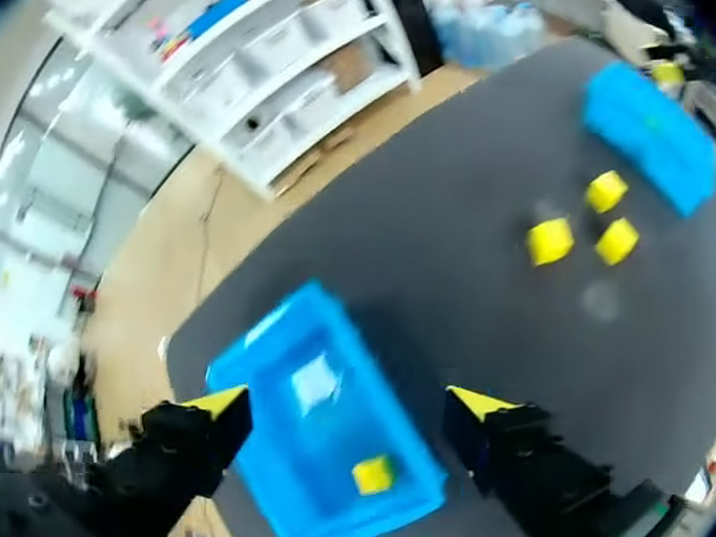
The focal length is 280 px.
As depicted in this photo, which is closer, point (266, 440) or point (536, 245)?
point (536, 245)

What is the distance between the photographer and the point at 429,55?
1331 millimetres

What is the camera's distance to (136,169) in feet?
6.93

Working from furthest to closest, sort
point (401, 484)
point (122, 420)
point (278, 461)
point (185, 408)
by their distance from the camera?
point (122, 420) > point (278, 461) > point (401, 484) > point (185, 408)

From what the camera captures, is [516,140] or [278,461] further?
[516,140]

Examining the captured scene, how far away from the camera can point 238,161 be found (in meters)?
1.25

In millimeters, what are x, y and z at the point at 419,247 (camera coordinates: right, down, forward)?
(68, -23, 307)

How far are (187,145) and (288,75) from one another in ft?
6.59

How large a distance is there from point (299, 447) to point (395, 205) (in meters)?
0.31

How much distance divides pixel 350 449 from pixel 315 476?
0.06 meters

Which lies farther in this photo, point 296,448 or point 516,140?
point 516,140

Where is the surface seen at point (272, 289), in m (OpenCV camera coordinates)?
(-0.113, 0.027, 0.360)

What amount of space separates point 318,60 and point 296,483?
1617 mm

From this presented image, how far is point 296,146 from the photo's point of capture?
137.3 centimetres

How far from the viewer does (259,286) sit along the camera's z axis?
1.215 ft

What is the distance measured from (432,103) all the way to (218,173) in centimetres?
158.7

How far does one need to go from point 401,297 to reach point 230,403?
0.758 feet

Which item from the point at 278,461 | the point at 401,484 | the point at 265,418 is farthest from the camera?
the point at 265,418

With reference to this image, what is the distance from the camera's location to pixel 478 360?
0.24 metres

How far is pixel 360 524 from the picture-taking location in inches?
7.30

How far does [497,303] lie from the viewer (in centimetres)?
25.5

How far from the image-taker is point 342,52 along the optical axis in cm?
116.5

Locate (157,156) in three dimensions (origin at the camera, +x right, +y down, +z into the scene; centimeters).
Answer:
(-206.3, -122.3, 219.6)
